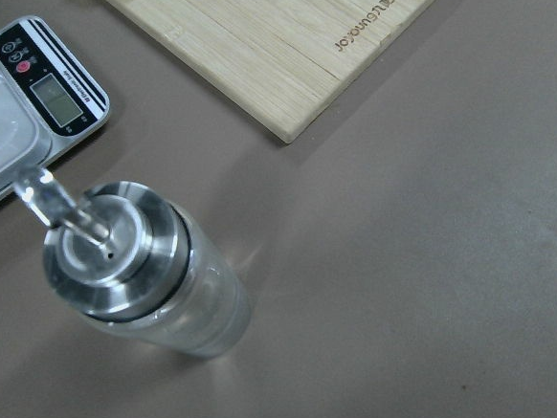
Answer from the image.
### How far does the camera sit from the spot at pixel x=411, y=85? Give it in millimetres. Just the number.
365

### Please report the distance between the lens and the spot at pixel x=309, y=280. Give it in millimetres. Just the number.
318

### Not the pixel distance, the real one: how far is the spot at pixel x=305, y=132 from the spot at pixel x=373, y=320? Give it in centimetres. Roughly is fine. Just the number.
16

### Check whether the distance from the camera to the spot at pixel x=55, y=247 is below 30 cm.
yes

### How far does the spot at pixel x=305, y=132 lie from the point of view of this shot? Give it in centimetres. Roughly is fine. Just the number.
36

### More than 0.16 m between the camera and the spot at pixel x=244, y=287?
yes

